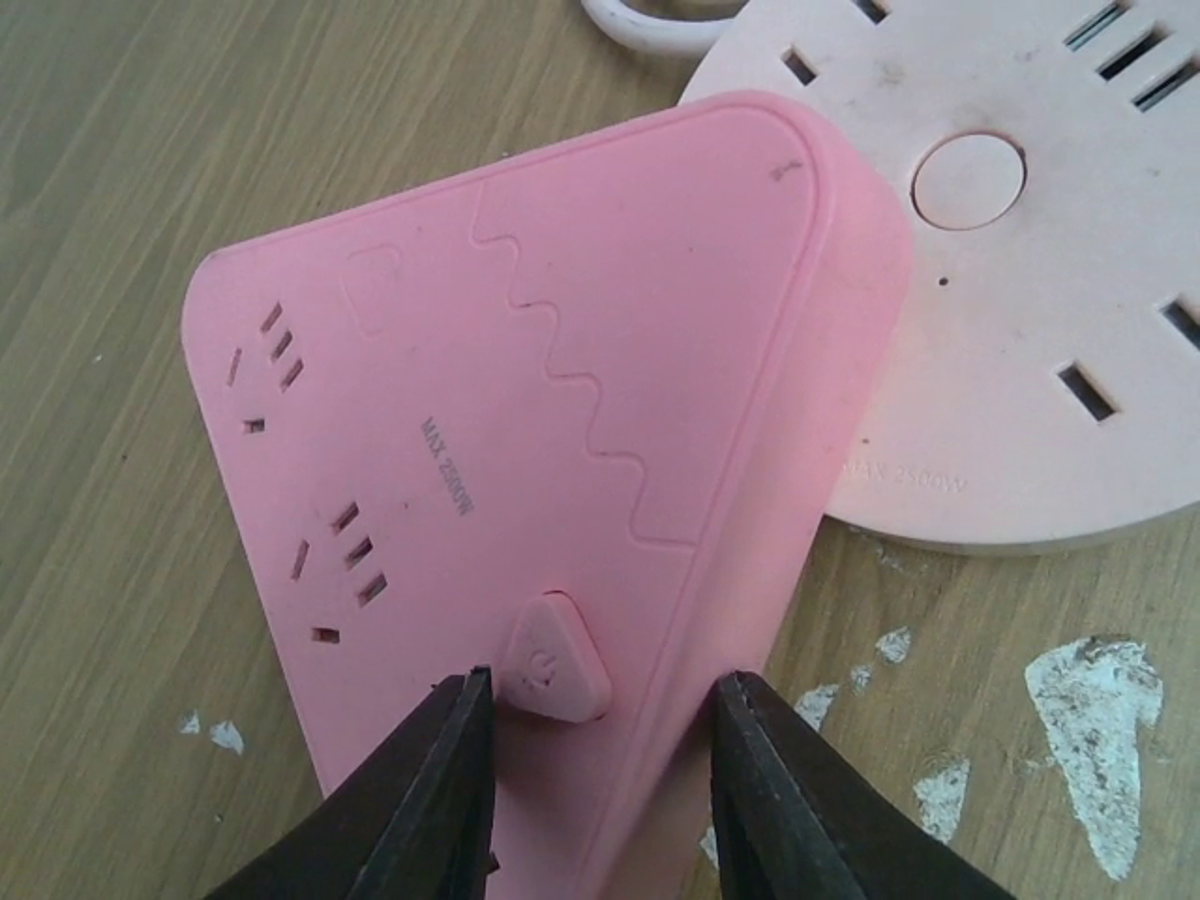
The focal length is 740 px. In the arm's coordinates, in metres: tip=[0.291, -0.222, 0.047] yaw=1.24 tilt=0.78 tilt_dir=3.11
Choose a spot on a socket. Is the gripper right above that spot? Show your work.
Socket: at (544, 432)
Spot straight below the gripper: (602, 721)
Error right in the picture ≈ -0.003 m
Error up in the picture ≈ 0.035 m
Picture right, in the arm's axes = (cos(yaw), sin(yaw)) = (cos(1.24), sin(1.24)) = (0.325, 0.946)
Picture up, in the arm's axes = (-sin(yaw), cos(yaw)) = (-0.946, 0.325)
Move = error right · picture right + error up · picture up = -0.003 · (0.325, 0.946) + 0.035 · (-0.946, 0.325) = (-0.034, 0.009) m
New position = tip + move = (0.291, -0.222) + (-0.034, 0.009) = (0.257, -0.213) m
Distance to move = √((-0.034)² + 0.009²) = 0.035 m
Lined up (within 0.02 m)? 0.035 ≥ 0.02, so no
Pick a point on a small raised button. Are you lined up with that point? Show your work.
Small raised button: at (548, 660)
Spot straight below the gripper: (602, 721)
Error right in the picture ≈ -0.003 m
Error up in the picture ≈ 0.008 m
Picture right, in the arm's axes = (cos(yaw), sin(yaw)) = (cos(1.24), sin(1.24)) = (0.325, 0.946)
Picture up, in the arm's axes = (-sin(yaw), cos(yaw)) = (-0.946, 0.325)
Move = error right · picture right + error up · picture up = -0.003 · (0.325, 0.946) + 0.008 · (-0.946, 0.325) = (-0.009, 0.000) m
New position = tip + move = (0.291, -0.222) + (-0.009, 0.000) = (0.282, -0.222) m
Distance to move = √((-0.009)² + 0.000²) = 0.009 m
Lined up (within 0.02 m)? 0.009 < 0.02, so yes
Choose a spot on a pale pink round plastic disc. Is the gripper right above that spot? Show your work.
Pale pink round plastic disc: at (1013, 282)
Spot straight below the gripper: (602, 721)
Error right in the picture ≈ 0.058 m
Error up in the picture ≈ 0.057 m
Picture right, in the arm's axes = (cos(yaw), sin(yaw)) = (cos(1.24), sin(1.24)) = (0.325, 0.946)
Picture up, in the arm's axes = (-sin(yaw), cos(yaw)) = (-0.946, 0.325)
Move = error right · picture right + error up · picture up = 0.058 · (0.325, 0.946) + 0.057 · (-0.946, 0.325) = (-0.035, 0.073) m
New position = tip + move = (0.291, -0.222) + (-0.035, 0.073) = (0.256, -0.149) m
Distance to move = √((-0.035)² + 0.073²) = 0.081 m
Lined up (within 0.02 m)? 0.081 ≥ 0.02, so no
